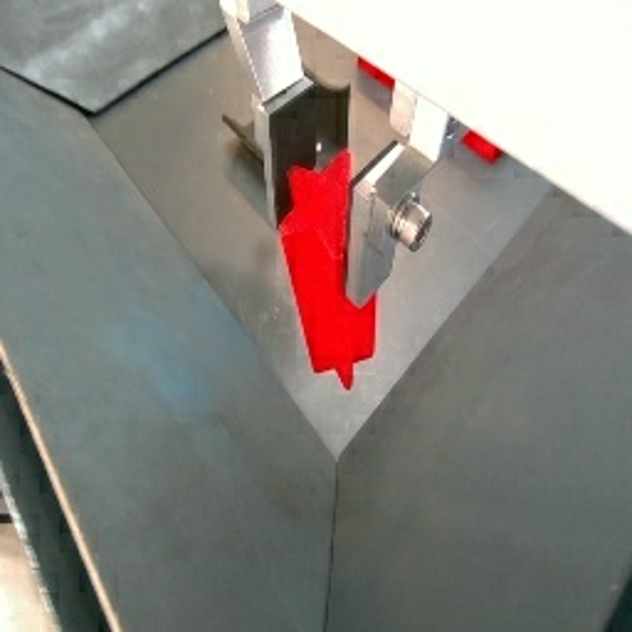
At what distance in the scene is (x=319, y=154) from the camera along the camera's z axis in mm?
490

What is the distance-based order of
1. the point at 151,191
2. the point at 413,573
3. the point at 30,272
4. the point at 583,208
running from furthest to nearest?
the point at 151,191 → the point at 583,208 → the point at 30,272 → the point at 413,573

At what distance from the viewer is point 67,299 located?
287 millimetres

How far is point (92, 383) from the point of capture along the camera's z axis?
0.825ft

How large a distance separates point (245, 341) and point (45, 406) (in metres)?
0.183

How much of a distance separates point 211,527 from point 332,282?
15.2cm

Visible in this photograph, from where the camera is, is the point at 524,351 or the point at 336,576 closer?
the point at 336,576

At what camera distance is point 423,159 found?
0.336 feet

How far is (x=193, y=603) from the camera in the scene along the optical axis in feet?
0.651

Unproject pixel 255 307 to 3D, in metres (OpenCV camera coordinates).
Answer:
(-0.057, -0.007, 0.414)

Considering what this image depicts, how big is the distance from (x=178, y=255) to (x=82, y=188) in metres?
0.110

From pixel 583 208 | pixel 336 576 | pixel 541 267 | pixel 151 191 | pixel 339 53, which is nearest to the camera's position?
pixel 336 576

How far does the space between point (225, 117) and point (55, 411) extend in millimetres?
348

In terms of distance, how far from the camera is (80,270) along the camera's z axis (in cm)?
31.7

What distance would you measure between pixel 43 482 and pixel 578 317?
0.357 metres

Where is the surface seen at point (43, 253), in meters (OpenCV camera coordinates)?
(-0.212, -0.038, 0.304)

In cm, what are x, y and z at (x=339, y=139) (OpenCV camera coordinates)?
(3.9, -16.7, 48.7)

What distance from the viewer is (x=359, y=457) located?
321 millimetres

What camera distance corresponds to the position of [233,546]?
231mm

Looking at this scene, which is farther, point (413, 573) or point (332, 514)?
point (332, 514)

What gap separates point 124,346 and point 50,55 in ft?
1.379

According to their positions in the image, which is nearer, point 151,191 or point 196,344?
point 196,344

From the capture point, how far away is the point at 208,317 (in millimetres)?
374
